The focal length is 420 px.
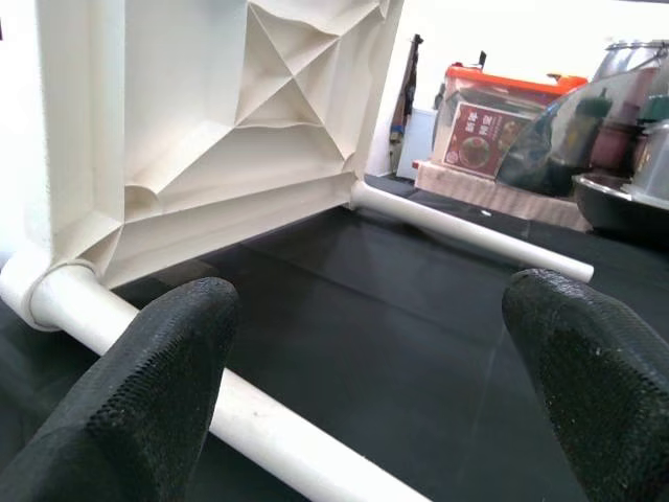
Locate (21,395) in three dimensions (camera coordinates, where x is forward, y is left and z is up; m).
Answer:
(0.248, 0.185, -0.087)

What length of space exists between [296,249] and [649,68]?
3.459ft

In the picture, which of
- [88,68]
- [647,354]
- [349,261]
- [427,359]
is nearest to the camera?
[647,354]

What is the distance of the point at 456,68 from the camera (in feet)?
3.89

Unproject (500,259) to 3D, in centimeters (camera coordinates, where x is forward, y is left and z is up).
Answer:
(58.5, -22.6, -1.8)

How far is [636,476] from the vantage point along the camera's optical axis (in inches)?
2.43

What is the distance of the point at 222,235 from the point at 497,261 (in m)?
0.37

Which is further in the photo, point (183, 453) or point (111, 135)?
point (111, 135)

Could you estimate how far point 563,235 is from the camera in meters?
0.77

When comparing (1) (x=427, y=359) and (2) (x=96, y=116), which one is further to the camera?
(1) (x=427, y=359)

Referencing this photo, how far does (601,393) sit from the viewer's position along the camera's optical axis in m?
0.07

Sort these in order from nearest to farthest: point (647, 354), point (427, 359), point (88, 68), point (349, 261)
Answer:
point (647, 354)
point (88, 68)
point (427, 359)
point (349, 261)

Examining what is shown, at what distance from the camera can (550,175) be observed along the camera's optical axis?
1.11 metres

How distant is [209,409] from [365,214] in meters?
0.59

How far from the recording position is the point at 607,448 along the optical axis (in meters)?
0.07

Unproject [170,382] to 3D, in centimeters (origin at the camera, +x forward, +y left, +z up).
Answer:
(6.7, 2.6, -2.2)

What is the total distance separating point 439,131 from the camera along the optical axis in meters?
1.26

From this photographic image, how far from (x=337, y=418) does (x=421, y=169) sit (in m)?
1.08

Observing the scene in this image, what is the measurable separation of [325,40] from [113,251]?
0.27m

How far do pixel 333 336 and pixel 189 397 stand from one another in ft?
0.91

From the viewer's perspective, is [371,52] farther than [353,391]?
Yes

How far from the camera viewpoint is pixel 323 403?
0.27 meters

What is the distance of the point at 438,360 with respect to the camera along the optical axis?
1.125ft
